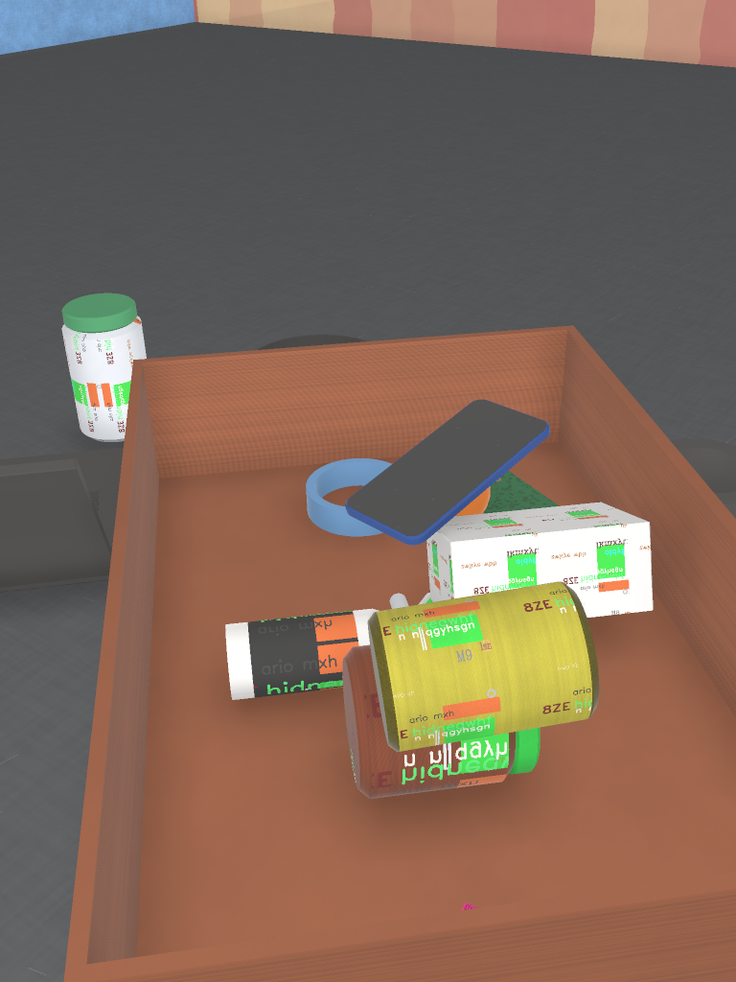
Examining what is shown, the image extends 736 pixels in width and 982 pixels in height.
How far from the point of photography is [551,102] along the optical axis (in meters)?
2.427

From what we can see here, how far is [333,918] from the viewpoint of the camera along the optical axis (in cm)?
55.7

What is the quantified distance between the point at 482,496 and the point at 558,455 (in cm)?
21.4

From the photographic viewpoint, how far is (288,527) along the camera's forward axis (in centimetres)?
88.6

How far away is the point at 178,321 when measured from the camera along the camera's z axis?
1.301 meters

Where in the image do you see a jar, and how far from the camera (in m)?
(103, 361), 0.980 m

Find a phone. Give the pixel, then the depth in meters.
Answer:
(447, 471), 0.768 meters

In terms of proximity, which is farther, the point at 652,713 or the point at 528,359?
the point at 528,359

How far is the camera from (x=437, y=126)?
87.87 inches

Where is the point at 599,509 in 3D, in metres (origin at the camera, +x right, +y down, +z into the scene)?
(0.172, 0.014, 0.770)

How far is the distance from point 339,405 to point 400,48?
2.566 metres

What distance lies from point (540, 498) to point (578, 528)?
0.475 ft

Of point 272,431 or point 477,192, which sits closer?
point 272,431

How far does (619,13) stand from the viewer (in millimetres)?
2893

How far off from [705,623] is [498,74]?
237.3cm

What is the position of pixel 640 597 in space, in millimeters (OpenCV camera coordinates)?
(189, 74, 715)

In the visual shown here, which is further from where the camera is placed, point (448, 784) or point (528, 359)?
point (528, 359)

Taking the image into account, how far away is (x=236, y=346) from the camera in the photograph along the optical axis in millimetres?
1230

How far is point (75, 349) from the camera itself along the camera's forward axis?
0.979m
